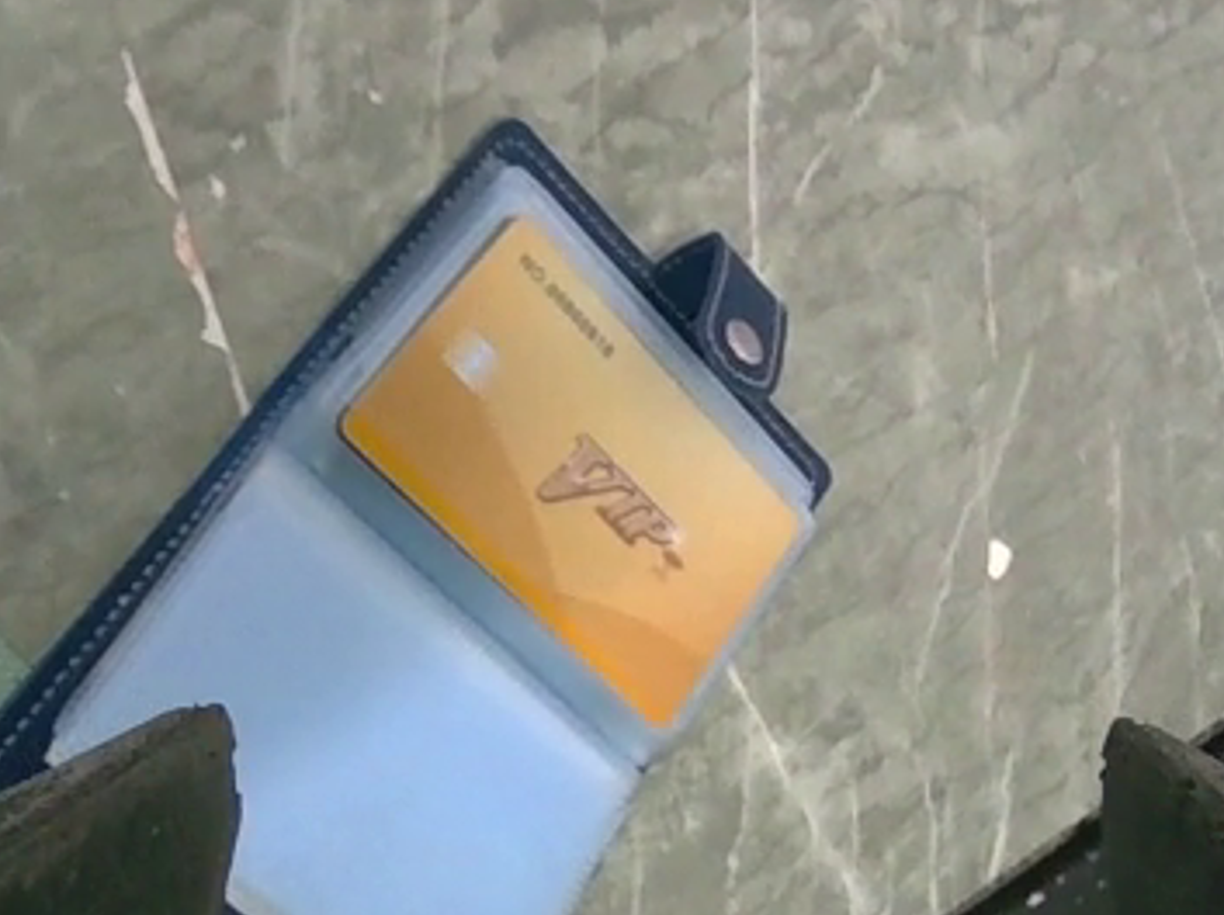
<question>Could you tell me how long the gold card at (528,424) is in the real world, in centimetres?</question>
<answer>8.6</answer>
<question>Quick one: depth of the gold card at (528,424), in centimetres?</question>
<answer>27.3</answer>
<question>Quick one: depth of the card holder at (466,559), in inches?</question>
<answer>10.4</answer>
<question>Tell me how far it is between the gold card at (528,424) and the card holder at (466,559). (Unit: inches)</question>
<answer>1.1</answer>
